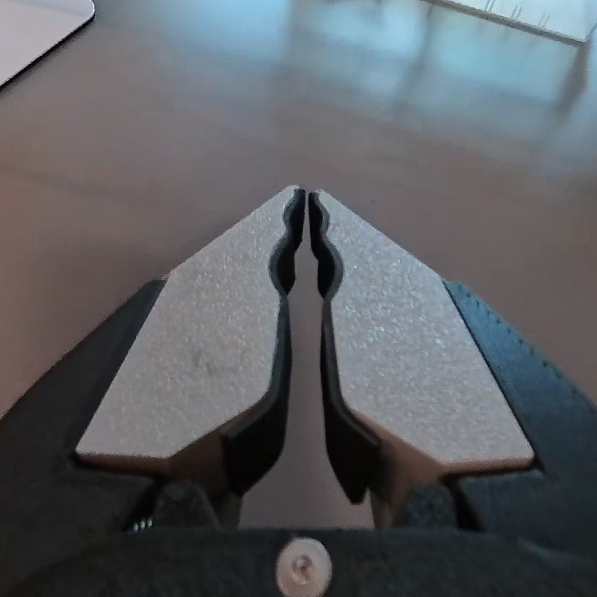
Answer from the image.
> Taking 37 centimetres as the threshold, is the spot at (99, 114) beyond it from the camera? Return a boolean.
false
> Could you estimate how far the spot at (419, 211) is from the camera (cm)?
About 25.1 centimetres.
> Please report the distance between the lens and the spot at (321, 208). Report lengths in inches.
I'd estimate 4.7 inches.
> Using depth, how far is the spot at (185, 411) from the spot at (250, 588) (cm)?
2.7 centimetres
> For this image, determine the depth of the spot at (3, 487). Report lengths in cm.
6.6 centimetres.
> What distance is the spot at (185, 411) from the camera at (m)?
Depth: 0.074 metres.
